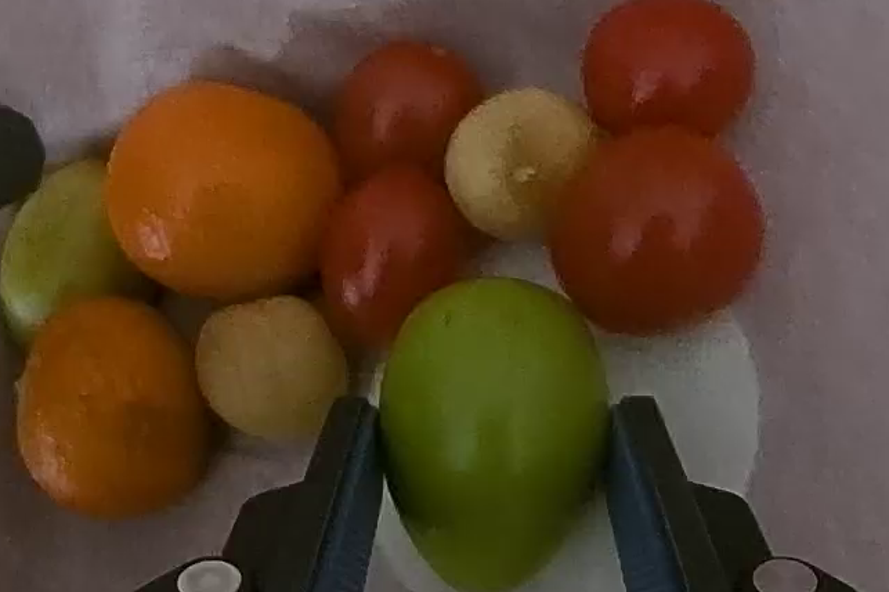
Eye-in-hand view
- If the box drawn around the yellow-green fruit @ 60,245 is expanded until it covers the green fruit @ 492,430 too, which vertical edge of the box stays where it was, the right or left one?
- left
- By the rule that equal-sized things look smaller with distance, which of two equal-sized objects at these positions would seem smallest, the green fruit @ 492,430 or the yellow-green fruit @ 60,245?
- the yellow-green fruit
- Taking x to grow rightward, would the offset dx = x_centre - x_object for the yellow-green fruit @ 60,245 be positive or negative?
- positive
